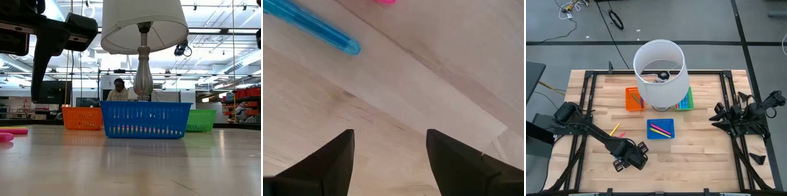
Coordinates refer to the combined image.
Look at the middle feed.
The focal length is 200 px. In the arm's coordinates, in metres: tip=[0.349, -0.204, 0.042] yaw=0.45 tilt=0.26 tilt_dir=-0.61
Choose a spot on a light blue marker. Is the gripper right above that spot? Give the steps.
Light blue marker: at (296, 15)
Spot straight below the gripper: (379, 97)
Gap right in the image ≈ -0.049 m
Gap up in the image ≈ 0.058 m
Image right, in the arm's axes = (cos(yaw), sin(yaw)) = (cos(0.45), sin(0.45)) = (0.900, 0.435)
Image up, in the arm's axes = (-sin(yaw), cos(yaw)) = (-0.435, 0.900)
Move = gap right · image right + gap up · image up = -0.049 · (0.900, 0.435) + 0.058 · (-0.435, 0.900) = (-0.069, 0.031) m
Target = tip + move = (0.349, -0.204) + (-0.069, 0.031) = (0.280, -0.173) m
Distance to move = √((-0.069)² + 0.031²) = 0.076 m
Lined up (within 0.02 m)? 0.076 ≥ 0.02, so no
